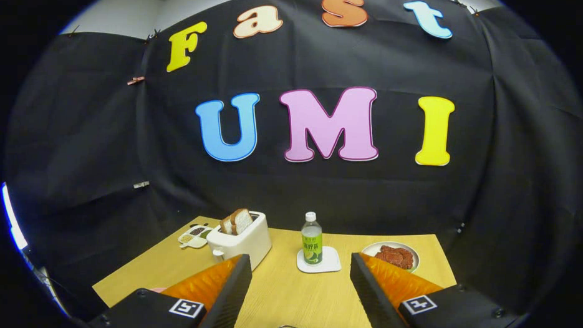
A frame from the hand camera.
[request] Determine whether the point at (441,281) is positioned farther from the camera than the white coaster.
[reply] No
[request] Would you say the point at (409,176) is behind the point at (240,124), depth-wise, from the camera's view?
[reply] No
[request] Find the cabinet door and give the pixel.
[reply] Cabinet door not found
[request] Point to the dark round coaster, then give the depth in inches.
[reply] No dark round coaster in this image
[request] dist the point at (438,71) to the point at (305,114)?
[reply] Approximately 23.5 inches
